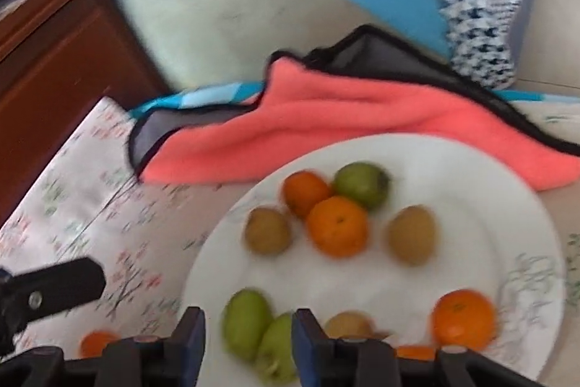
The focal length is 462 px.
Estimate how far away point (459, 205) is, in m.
0.235
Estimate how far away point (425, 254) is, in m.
0.219
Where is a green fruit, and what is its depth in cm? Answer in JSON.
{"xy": [279, 352], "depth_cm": 20.3}
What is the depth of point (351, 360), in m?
0.096
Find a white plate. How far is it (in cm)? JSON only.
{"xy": [529, 240], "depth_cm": 19.6}
